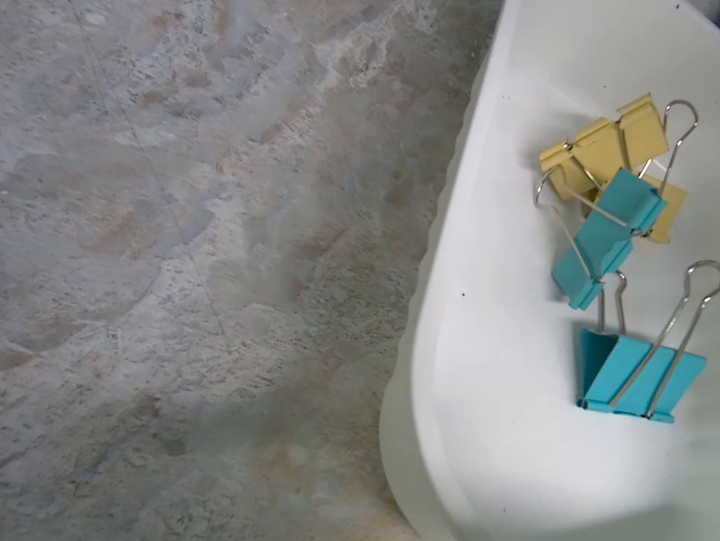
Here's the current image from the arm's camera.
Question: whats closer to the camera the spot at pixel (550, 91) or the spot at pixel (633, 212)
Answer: spot at pixel (633, 212)

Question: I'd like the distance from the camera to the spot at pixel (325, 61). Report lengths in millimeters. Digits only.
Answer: 228

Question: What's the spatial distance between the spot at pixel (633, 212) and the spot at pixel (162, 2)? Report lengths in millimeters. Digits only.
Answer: 191

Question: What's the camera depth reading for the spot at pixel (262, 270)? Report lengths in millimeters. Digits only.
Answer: 182

